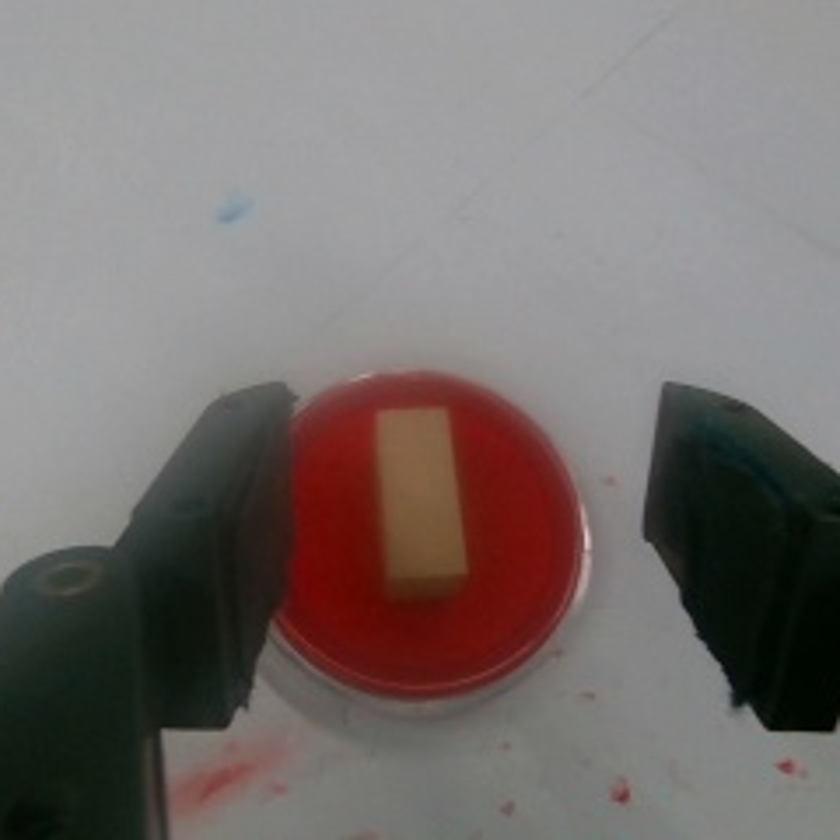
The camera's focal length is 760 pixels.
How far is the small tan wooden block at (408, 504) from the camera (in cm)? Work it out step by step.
Real span ≈ 1.6 cm
Edges: (379, 506), (459, 501)
Span in the image = sqrt((459 - 379)^2 + (506 - 501)^2) = 80 px
Distance = focal length * real span / span in the image = 760 * 1.6 / 80 = 15.2 cm
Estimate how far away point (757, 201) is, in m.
0.24
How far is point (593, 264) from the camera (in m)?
0.23
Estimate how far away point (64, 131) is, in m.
0.23
